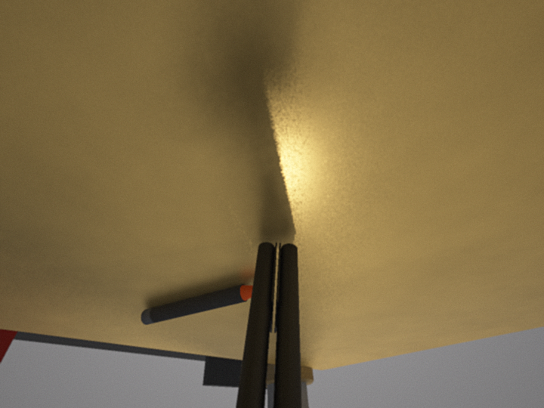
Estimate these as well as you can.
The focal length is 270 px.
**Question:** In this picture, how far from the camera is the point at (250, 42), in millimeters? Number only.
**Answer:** 68

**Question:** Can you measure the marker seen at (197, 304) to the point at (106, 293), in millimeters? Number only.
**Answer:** 63

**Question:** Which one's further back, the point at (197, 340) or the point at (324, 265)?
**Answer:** point at (197, 340)

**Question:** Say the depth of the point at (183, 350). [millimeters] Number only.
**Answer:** 318

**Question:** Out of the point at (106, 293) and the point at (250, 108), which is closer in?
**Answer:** point at (250, 108)

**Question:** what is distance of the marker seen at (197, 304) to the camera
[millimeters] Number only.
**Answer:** 182

